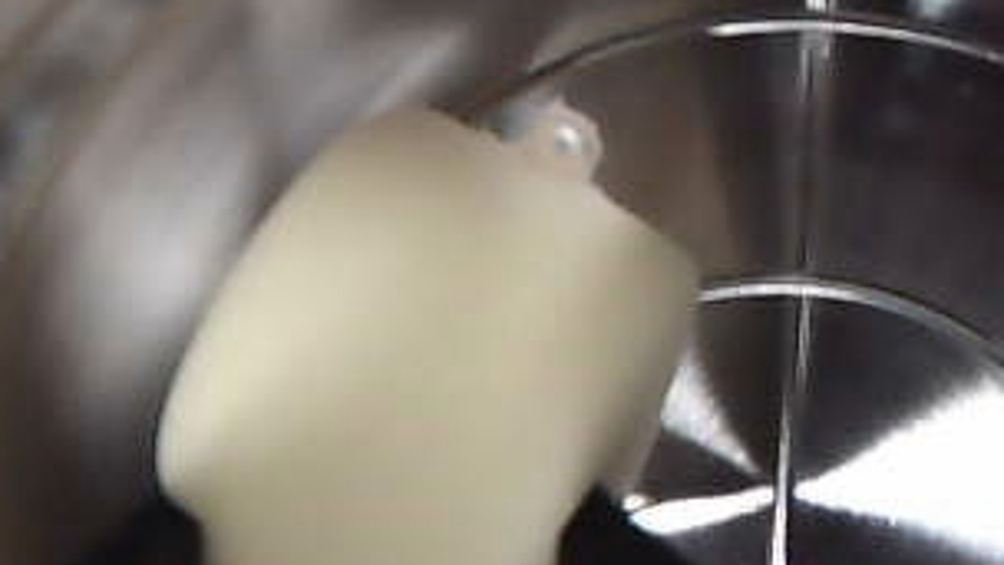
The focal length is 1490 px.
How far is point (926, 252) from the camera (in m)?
0.140
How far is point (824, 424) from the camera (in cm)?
14.5
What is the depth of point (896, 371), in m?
0.143
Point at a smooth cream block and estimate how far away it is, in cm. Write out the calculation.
Position in the image: (434, 348)
Edge pixels: (170, 400), (557, 555)
Size in the image = sqrt((557 - 170)**2 + (555 - 400)**2) = 417 px
True size ~ 3.0 cm
Distance = focal length * true size / size in the image = 1490 * 3.0 / 417 = 10.7 cm
